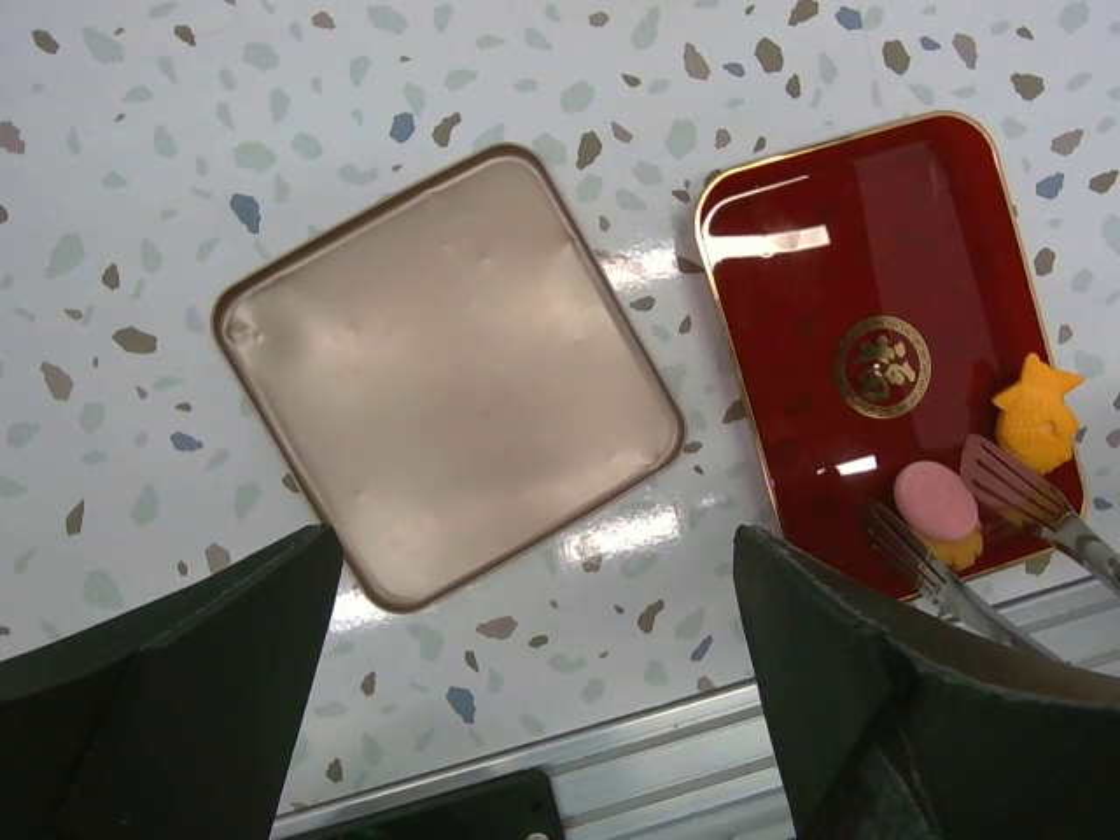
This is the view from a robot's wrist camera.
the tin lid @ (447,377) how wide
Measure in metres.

0.186 m

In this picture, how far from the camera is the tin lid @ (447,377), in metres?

0.347 m

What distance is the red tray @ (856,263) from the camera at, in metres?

0.364 m

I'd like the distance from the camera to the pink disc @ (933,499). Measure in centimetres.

35.2 cm

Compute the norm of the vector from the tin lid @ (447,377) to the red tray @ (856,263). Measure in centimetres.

22.6 cm

